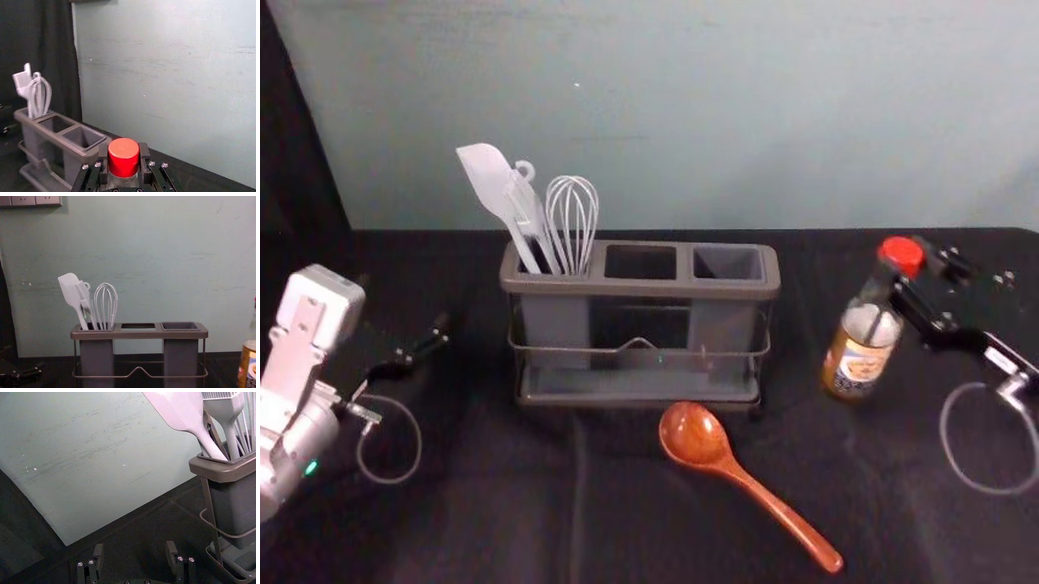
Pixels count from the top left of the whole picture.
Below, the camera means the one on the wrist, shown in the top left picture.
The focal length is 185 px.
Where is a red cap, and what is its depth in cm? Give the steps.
Pixel: (124, 153)
Edges: (123, 138), (123, 178)
Size in the image = 178 - 138 = 40 px
Physical size ≈ 3.0 cm
Distance = focal length · physical size / size in the image = 185 · 3.0 / 40 = 13.9 cm
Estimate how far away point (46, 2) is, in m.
0.911
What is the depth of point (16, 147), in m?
0.531
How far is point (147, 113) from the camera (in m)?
0.873
